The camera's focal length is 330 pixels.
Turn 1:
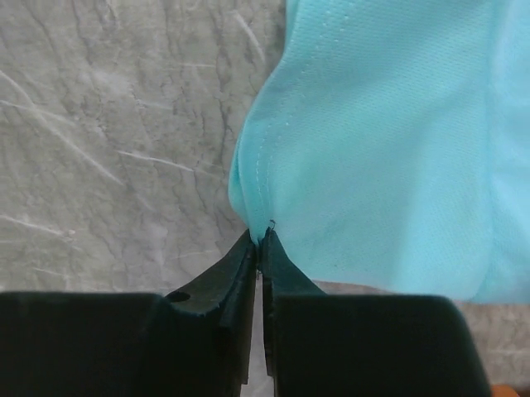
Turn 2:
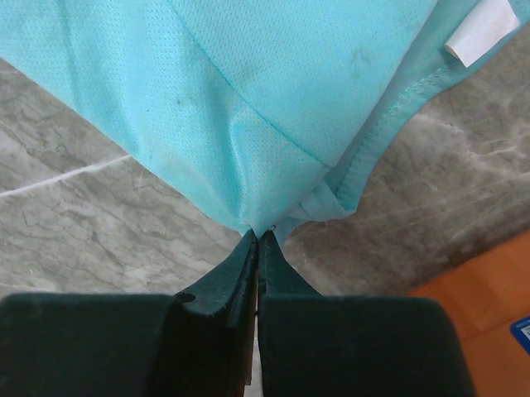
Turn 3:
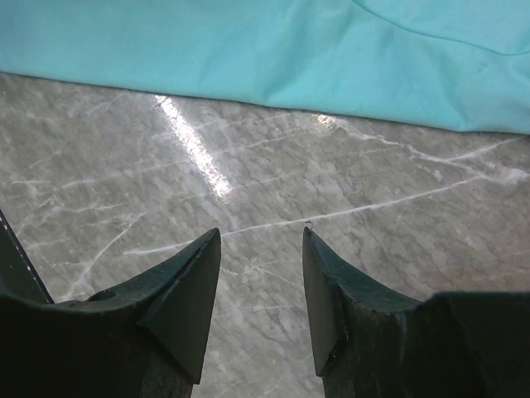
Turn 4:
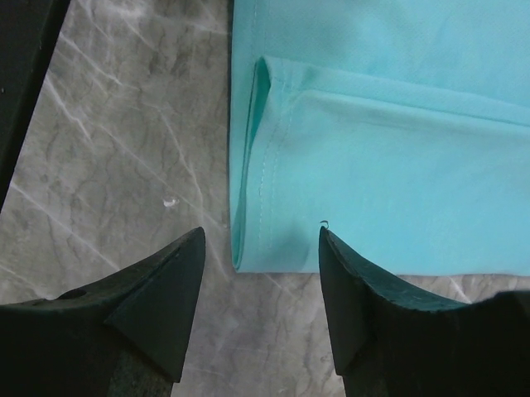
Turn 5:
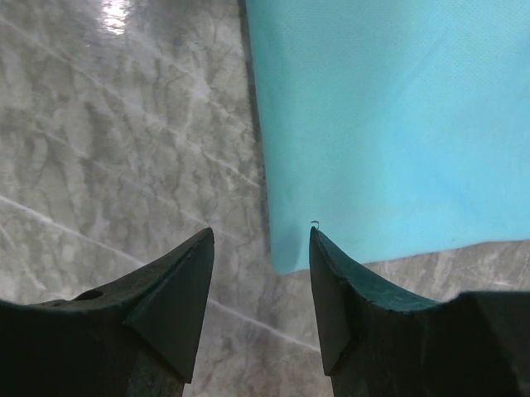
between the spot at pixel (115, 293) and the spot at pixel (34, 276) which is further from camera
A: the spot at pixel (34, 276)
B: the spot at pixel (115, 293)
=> A
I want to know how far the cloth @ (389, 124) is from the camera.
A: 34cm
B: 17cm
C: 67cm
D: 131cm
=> B
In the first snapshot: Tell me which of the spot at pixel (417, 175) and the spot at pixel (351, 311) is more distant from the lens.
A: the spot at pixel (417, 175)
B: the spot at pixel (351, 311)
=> A
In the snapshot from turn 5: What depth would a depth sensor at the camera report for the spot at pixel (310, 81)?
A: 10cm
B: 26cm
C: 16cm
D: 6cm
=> C
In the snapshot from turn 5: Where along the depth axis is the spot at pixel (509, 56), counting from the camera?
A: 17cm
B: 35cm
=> A
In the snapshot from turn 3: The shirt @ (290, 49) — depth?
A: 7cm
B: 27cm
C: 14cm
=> B
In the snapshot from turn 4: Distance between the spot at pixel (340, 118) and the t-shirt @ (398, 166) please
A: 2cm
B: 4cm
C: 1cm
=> B
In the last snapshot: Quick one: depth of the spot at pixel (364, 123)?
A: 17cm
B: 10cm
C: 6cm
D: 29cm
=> A
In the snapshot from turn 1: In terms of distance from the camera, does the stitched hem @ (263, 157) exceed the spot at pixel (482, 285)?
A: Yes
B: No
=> B
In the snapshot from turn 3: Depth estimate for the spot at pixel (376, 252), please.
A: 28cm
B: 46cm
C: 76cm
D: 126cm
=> A
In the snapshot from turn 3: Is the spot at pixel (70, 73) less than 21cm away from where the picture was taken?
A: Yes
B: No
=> B
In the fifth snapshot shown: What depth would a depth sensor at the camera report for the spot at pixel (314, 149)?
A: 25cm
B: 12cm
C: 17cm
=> C
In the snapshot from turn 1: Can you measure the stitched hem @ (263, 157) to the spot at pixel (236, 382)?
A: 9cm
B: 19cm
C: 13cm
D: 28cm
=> A
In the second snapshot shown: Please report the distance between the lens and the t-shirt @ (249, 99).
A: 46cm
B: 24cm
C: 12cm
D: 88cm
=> C
